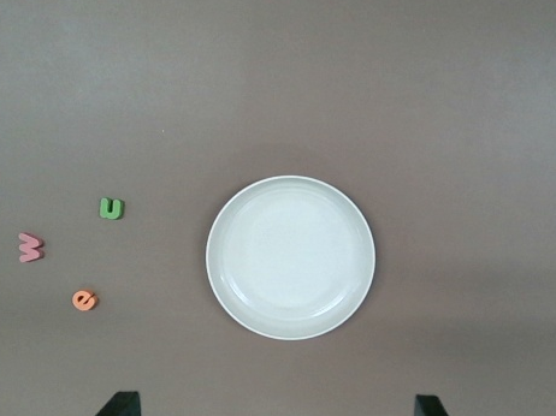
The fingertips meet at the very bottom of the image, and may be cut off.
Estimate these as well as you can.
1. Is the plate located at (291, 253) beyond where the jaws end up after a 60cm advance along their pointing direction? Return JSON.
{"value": false}
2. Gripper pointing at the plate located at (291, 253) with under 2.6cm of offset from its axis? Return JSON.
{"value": true}
